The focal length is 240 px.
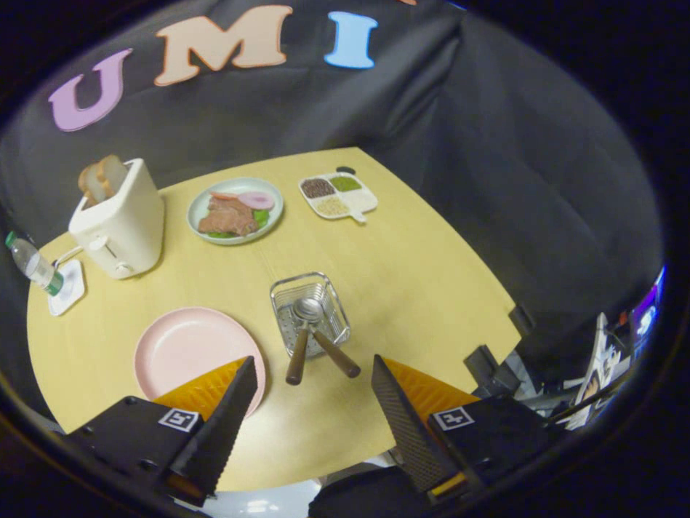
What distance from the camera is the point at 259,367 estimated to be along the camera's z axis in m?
0.266

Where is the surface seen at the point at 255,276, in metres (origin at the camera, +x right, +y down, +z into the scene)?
(-0.148, 0.033, 0.374)

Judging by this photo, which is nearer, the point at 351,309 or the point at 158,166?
the point at 351,309

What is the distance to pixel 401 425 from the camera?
7.7 cm

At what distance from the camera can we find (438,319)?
390 mm

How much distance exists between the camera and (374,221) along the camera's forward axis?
522mm

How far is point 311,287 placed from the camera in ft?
1.056

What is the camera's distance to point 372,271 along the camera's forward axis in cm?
43.1

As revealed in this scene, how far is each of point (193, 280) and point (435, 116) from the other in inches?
36.61

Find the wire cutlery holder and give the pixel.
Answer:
(288,337)

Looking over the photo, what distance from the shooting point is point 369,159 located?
0.722 m

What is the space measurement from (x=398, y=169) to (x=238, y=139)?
2.008ft

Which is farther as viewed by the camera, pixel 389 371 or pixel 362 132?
pixel 362 132

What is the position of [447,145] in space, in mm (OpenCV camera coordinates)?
(372, -461, 695)

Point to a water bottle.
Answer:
[33,264]

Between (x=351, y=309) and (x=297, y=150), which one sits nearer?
(x=351, y=309)

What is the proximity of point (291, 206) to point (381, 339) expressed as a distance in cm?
35.5

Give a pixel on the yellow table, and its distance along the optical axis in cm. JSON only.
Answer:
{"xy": [403, 289], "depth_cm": 42.0}

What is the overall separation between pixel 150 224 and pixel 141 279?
115 mm

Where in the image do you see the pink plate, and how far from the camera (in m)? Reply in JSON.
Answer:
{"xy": [192, 351], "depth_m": 0.263}

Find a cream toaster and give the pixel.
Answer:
[118,216]

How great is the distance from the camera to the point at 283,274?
38.9cm
